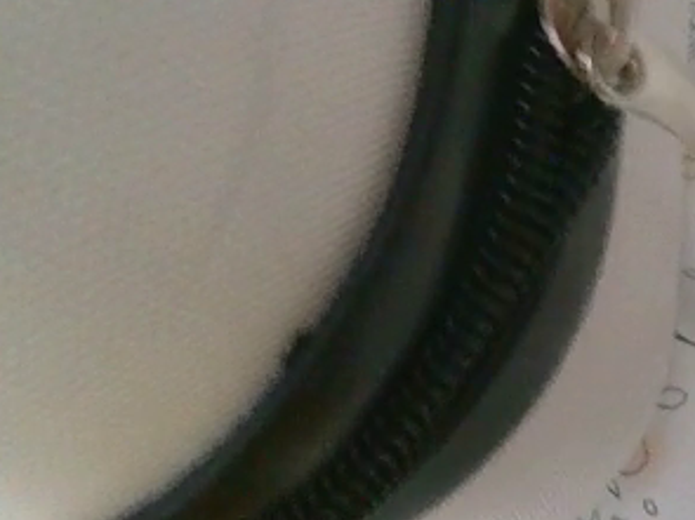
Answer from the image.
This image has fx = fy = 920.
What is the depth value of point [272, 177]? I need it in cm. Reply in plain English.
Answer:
From the lens, point [272, 177] is about 7.3 cm away.
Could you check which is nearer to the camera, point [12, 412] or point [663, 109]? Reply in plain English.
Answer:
For point [12, 412] versus point [663, 109], closer to the camera is point [12, 412].
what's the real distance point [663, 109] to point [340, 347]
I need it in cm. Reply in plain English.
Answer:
Straight-line distance, point [663, 109] to point [340, 347]: 4.5 cm.
